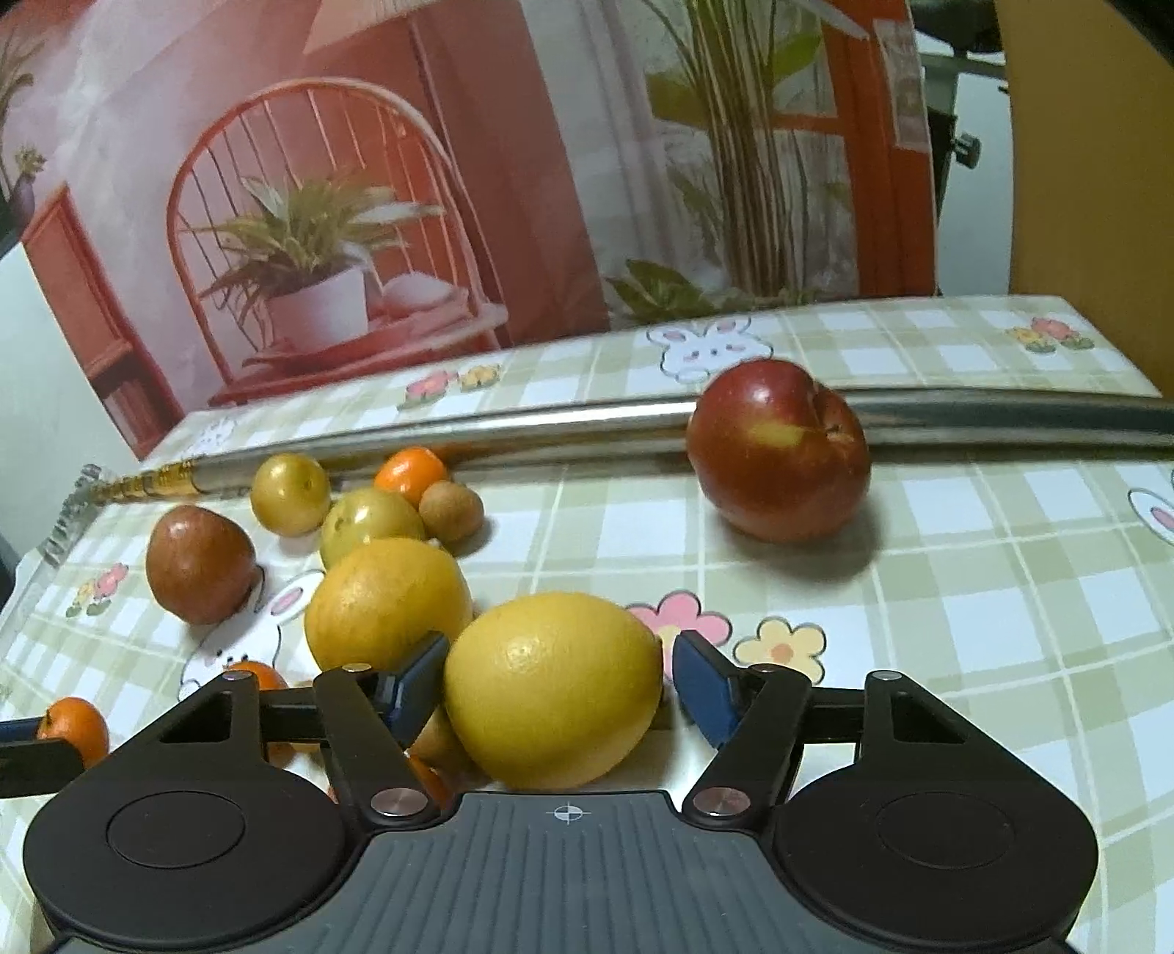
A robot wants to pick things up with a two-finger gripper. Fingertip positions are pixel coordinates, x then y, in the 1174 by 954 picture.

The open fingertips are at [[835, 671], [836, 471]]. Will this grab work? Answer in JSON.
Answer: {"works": false, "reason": "finger_hits_object"}

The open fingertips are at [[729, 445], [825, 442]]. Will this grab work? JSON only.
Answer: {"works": false, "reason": "too_narrow"}

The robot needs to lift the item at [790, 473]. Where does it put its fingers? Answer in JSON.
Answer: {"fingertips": [[660, 447], [892, 442]]}

